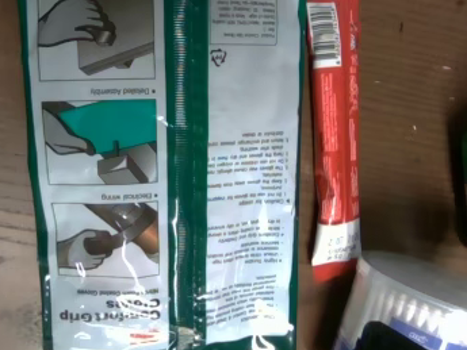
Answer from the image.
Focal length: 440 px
Is the green-and-white package's pixel column index in the image higher than the red wrapper's? no
If a laser dot intended for the green-and-white package fell on the red wrapper, would the dot be off to the right or left of where it should be? right
